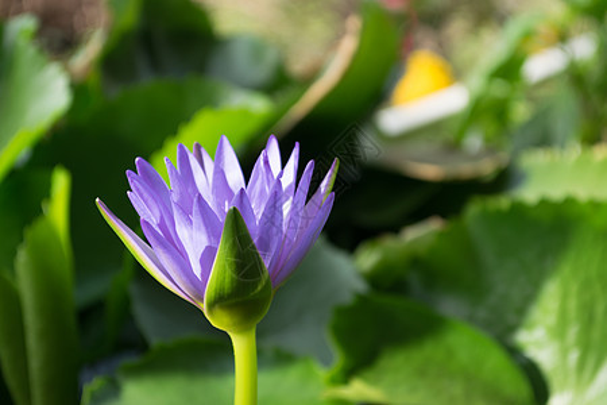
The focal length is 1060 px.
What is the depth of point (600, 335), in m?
0.609
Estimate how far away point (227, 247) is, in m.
0.421
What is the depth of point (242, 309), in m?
0.435
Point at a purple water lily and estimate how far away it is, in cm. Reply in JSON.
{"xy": [208, 207], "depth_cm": 42.2}
